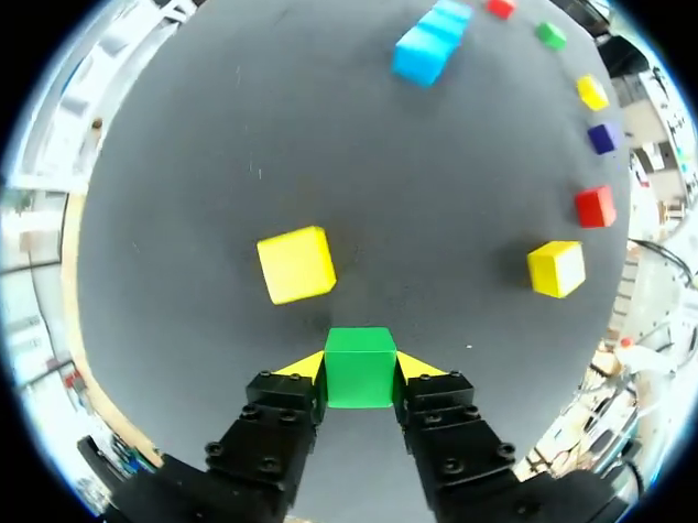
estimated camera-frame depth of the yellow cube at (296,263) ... 107 millimetres
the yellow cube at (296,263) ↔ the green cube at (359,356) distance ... 51 millimetres
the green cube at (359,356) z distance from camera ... 95 millimetres
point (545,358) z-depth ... 133 millimetres
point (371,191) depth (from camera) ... 131 millimetres
